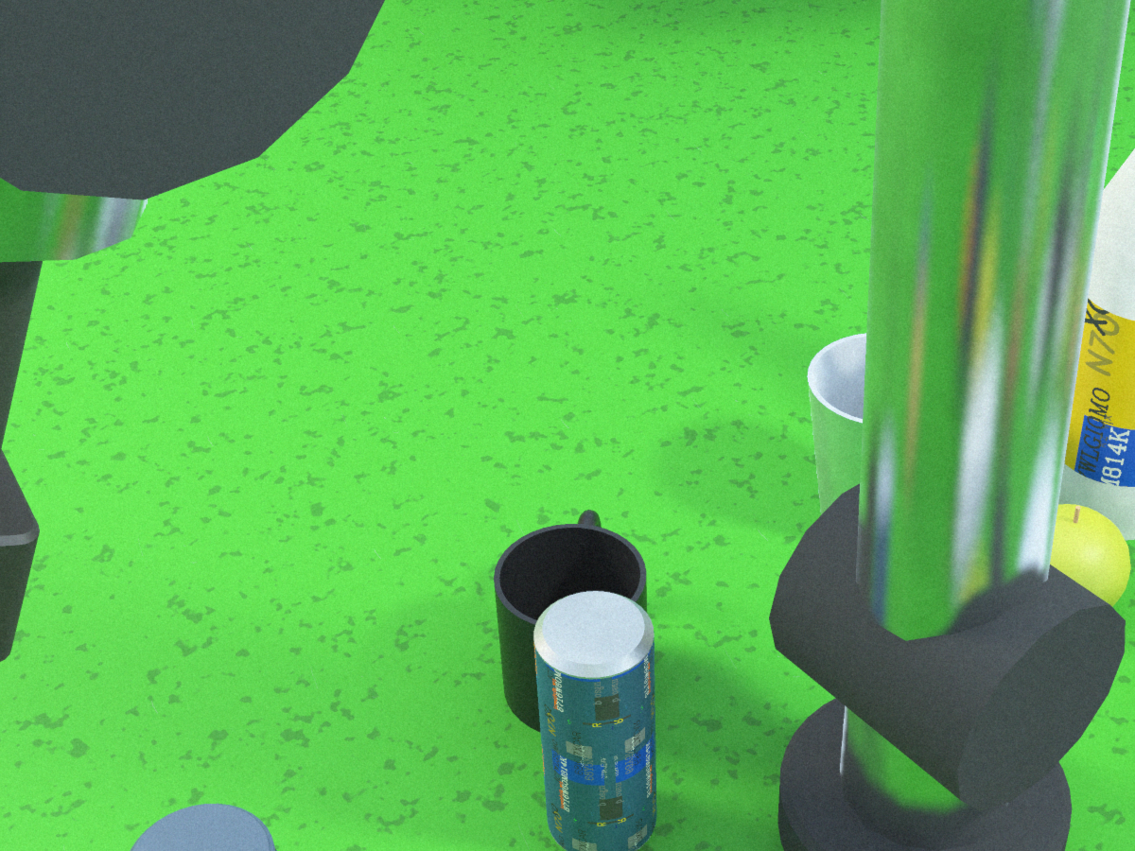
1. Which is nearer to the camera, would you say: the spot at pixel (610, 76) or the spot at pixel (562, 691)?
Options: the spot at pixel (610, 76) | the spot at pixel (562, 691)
the spot at pixel (562, 691)
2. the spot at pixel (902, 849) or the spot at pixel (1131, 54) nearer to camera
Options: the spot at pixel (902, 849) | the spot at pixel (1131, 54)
the spot at pixel (902, 849)
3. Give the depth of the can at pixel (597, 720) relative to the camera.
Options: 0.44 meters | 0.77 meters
0.77 meters
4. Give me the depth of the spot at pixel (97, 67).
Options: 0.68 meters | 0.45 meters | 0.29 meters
0.29 meters
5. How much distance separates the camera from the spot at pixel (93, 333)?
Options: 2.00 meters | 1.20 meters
1.20 meters
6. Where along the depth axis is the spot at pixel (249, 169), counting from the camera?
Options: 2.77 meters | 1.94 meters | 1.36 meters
1.36 meters
